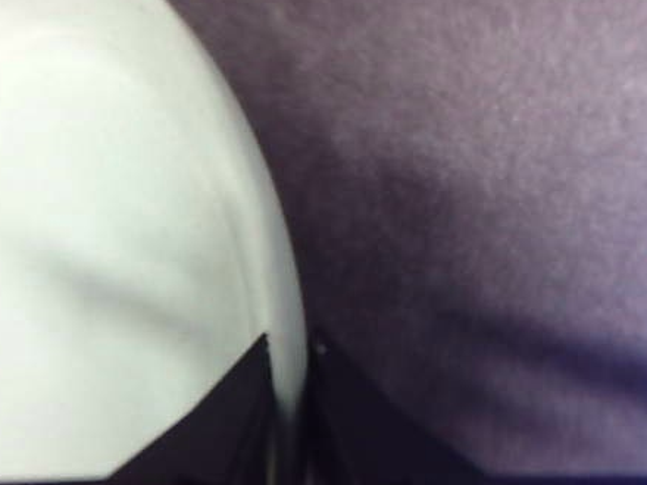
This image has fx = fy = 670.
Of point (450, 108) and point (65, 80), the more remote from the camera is point (65, 80).
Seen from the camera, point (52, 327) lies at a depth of 181 millimeters.
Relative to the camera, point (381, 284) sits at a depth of 145 millimeters.
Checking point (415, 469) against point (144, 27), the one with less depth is point (415, 469).
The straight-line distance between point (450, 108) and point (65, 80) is 100 millimeters.
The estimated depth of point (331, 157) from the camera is 148 millimeters.
